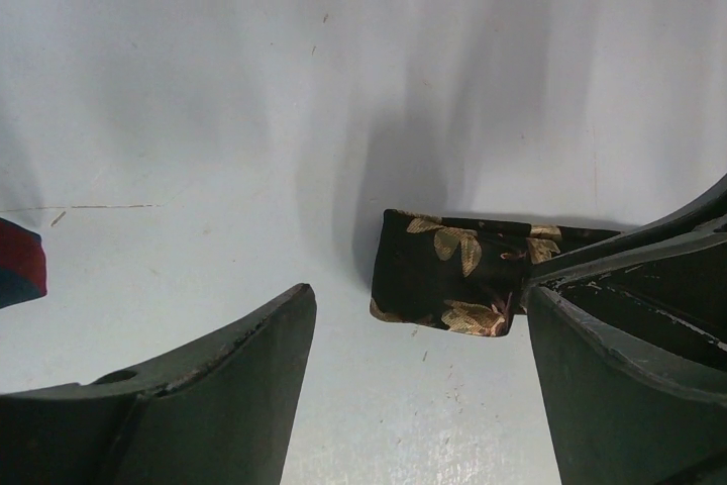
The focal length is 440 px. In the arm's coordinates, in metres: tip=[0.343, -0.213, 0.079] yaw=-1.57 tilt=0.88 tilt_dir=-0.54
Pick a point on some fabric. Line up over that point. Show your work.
Fabric: pixel (18, 252)
Spot straight below the gripper: (338, 259)
Error right in the image ≈ -0.111 m
Error up in the image ≈ 0.017 m
Image right, in the arm's axes = (cos(yaw), sin(yaw)) = (cos(-1.57), sin(-1.57)) = (0.001, -1.000)
Image up, in the arm's axes = (-sin(yaw), cos(yaw)) = (1.000, 0.001)
Move = error right × image right + error up × image up = -0.111 × (0.001, -1.000) + 0.017 × (1.000, 0.001) = (0.017, 0.111) m
Goal = tip + move = (0.343, -0.213) + (0.017, 0.111) = (0.360, -0.102) m
Distance to move = √(0.017² + 0.111²) = 0.112 m
Lined up to begin with (within 0.02 m)? 0.112 ≥ 0.02, so no
